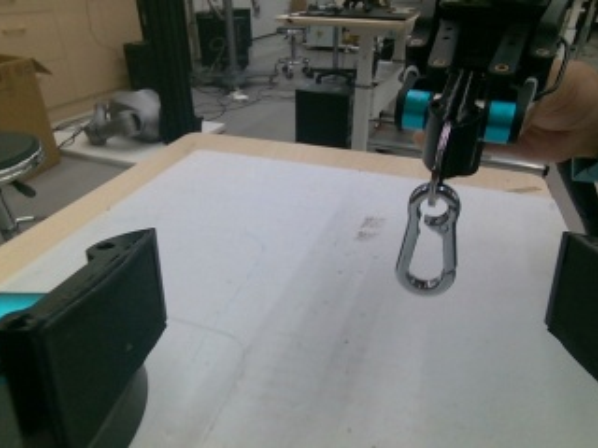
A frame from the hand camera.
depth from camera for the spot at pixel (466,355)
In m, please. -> approximately 0.291 m
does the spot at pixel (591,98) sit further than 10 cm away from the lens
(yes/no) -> yes
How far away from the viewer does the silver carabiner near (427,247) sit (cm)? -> approximately 40.7 cm
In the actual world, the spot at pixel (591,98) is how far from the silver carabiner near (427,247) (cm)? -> approximately 21.2 cm
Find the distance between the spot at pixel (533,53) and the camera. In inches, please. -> approximately 6.5 in
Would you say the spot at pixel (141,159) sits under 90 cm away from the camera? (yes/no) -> no
